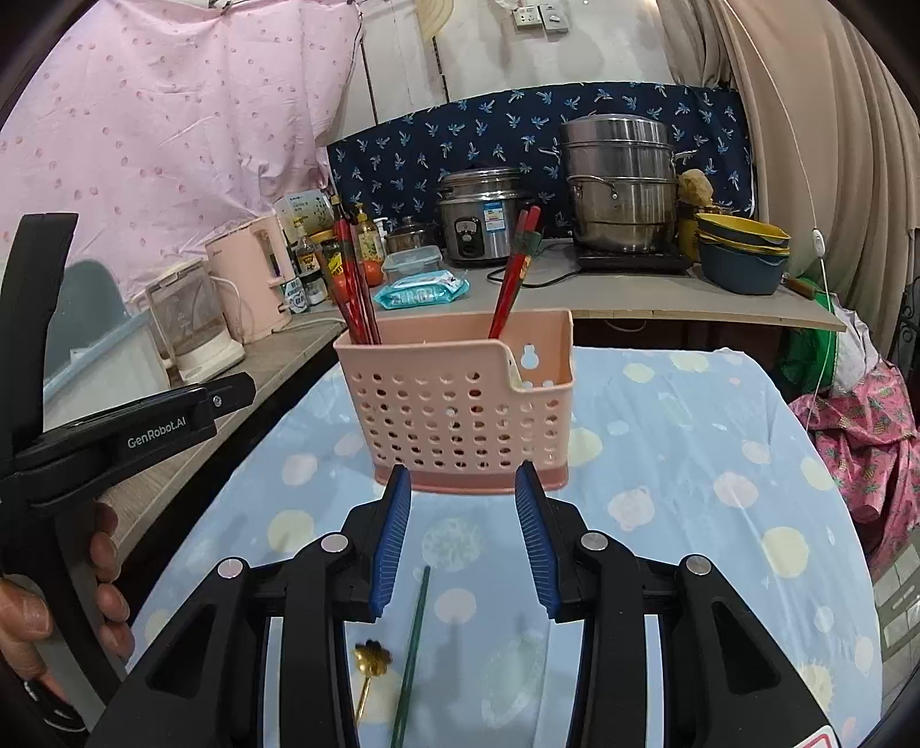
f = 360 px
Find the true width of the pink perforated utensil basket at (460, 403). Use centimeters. About 17.9 cm.
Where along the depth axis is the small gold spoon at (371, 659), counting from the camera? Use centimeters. About 18.2 cm.
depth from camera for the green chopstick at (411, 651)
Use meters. About 0.192 m.
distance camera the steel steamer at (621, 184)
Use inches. About 23.7 in.
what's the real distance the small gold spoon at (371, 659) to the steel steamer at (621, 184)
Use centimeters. About 83.1 cm.
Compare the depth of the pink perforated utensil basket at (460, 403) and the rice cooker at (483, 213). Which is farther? The rice cooker.
